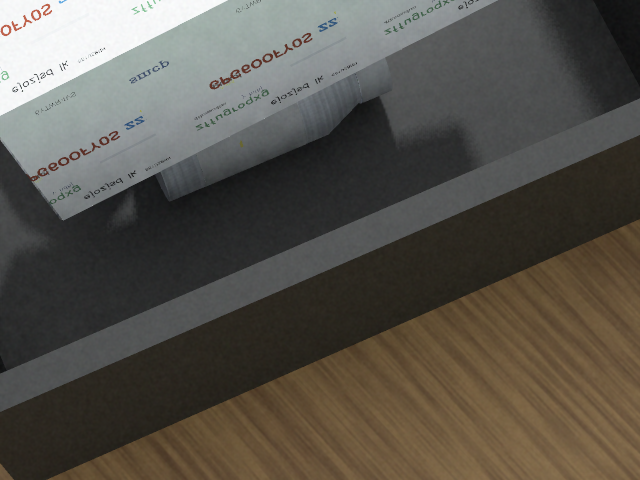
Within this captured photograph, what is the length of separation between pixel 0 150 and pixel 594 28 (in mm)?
246

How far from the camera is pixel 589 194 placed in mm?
683

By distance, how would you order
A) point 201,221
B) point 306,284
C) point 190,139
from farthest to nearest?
point 201,221, point 190,139, point 306,284

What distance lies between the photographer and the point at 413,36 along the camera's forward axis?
0.675 m

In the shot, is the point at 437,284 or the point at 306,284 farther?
the point at 437,284

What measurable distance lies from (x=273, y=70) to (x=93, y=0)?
0.068 meters

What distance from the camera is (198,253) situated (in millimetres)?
747

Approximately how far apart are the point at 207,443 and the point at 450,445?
9.3 cm

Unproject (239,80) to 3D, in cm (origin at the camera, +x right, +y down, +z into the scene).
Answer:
(-2.8, -5.5, 65.5)

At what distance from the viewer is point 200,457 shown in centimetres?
72.6

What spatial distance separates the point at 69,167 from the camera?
0.656 metres

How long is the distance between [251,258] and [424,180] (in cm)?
7.6

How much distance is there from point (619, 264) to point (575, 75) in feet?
0.264

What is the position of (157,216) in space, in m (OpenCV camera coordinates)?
(-0.064, -0.009, 0.752)

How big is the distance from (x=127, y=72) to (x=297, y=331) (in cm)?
11.7

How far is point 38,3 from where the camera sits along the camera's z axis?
0.639 metres

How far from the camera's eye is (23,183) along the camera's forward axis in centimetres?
75.6

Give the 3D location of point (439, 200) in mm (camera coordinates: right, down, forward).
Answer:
(40, -13, 631)

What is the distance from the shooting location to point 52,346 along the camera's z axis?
2.414 ft

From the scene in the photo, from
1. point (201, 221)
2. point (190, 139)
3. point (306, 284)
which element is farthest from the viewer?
point (201, 221)

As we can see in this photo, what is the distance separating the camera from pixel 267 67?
65.6cm

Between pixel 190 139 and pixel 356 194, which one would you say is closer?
pixel 190 139
